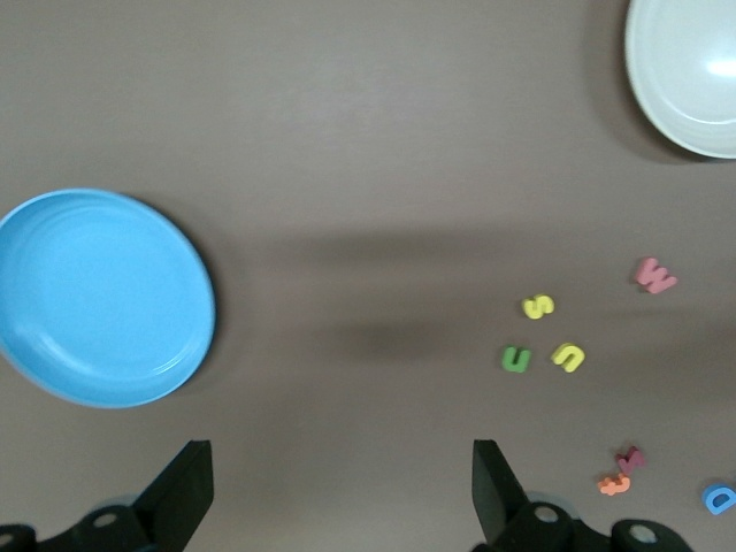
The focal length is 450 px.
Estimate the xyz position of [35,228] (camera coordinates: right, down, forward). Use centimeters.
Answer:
(-28.7, -4.5, 37.7)

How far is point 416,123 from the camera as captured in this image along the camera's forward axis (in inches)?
14.59

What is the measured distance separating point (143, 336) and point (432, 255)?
0.905 feet

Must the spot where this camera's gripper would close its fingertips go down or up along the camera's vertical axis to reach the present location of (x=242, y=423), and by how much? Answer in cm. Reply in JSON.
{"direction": "down", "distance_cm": 7.9}

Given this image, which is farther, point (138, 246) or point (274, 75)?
point (138, 246)

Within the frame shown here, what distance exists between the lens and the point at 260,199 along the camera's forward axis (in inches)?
15.15

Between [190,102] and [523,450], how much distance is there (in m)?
0.450

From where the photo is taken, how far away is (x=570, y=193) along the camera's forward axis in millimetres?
387

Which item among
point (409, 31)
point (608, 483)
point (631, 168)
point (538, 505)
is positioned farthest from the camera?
point (608, 483)

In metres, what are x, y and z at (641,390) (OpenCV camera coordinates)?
(0.267, 0.108, 0.438)

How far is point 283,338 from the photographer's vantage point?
1.372ft

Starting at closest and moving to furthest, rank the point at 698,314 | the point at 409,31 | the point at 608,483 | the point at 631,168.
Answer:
the point at 409,31 < the point at 631,168 < the point at 698,314 < the point at 608,483

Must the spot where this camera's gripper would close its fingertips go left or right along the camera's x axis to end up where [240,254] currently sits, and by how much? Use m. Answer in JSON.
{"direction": "left", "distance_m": 0.106}

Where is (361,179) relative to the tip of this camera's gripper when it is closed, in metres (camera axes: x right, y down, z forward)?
(0.002, -0.149, 0.218)

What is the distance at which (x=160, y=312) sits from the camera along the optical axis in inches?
15.88

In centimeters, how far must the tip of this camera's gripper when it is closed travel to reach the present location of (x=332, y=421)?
28.9

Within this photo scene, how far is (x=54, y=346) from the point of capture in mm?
408

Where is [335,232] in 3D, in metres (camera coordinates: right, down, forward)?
(-0.032, -0.042, 0.393)

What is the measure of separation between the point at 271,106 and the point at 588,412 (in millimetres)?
414

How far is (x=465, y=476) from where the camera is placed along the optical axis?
460 millimetres

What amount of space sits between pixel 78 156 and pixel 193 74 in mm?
122

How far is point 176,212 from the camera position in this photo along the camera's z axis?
38.7 cm

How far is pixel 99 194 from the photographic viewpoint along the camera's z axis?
357 millimetres

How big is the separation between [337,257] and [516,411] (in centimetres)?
23.5

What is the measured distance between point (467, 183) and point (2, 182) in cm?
39.8

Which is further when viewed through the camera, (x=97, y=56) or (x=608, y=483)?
(x=608, y=483)

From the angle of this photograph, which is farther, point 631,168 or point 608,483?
point 608,483
